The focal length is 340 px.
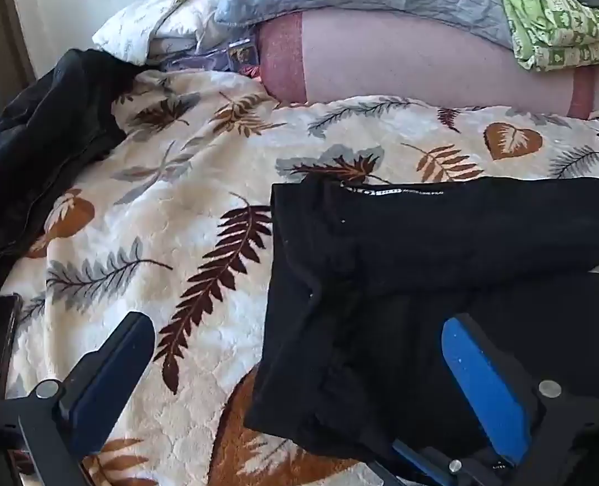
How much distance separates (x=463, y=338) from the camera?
93 millimetres

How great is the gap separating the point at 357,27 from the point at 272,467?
695mm

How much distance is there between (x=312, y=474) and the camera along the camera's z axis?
0.691 feet

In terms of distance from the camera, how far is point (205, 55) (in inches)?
25.36

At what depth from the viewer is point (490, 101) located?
1.927 feet

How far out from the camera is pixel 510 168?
1.414 feet

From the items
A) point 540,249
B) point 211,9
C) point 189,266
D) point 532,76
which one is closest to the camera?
point 540,249

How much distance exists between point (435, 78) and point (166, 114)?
56.8 centimetres

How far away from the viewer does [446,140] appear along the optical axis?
0.517 metres

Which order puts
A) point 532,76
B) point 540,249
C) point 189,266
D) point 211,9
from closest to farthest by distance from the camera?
point 540,249, point 189,266, point 532,76, point 211,9

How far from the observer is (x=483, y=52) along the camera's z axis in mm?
534

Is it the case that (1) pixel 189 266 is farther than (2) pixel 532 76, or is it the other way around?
(2) pixel 532 76

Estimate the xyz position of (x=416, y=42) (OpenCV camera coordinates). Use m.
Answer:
(0.232, -0.389, 0.557)

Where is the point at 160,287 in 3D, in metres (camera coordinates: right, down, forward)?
(-0.154, 0.051, 0.357)

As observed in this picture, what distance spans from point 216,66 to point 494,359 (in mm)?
742

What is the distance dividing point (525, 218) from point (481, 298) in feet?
0.348

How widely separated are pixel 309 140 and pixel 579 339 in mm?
508

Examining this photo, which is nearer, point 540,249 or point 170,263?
point 540,249

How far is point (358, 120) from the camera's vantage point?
0.610 m

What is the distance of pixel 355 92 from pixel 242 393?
0.578 metres

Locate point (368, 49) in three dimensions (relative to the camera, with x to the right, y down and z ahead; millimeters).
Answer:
(135, -376, 579)

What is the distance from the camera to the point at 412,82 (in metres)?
0.596
